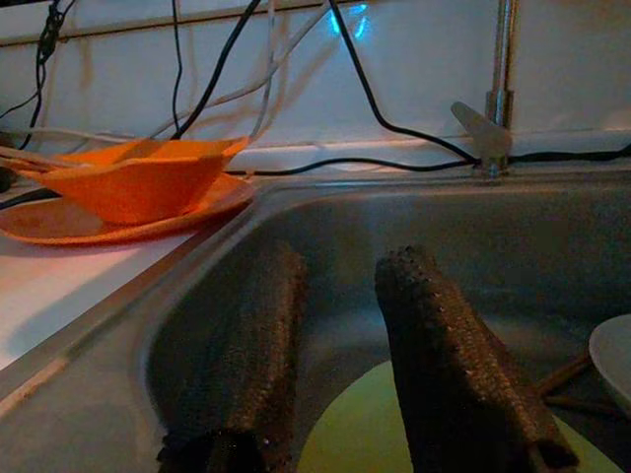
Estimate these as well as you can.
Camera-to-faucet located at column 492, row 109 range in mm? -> 419
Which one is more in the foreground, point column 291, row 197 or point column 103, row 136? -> point column 291, row 197
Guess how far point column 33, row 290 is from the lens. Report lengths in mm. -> 243
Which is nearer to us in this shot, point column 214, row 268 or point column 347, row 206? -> point column 214, row 268
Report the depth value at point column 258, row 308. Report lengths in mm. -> 71
